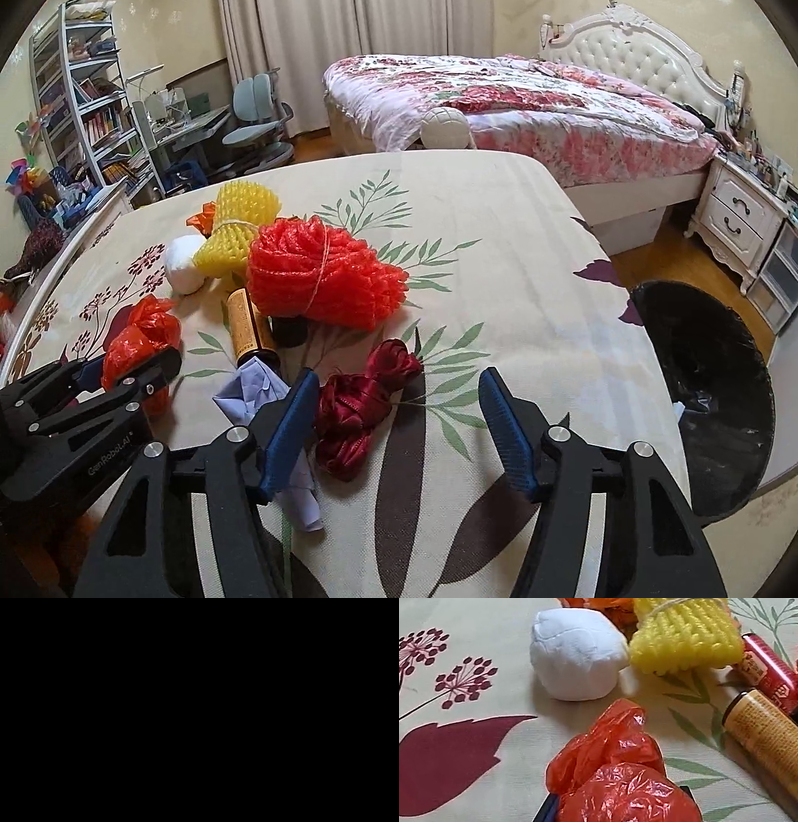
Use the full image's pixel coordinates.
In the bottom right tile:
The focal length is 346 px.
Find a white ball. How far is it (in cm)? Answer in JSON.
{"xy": [576, 662], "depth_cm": 14.7}
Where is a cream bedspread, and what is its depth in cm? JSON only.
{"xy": [399, 608], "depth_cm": 25.8}
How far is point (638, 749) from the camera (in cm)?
10.6
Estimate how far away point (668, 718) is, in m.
0.163
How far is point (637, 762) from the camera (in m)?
0.104
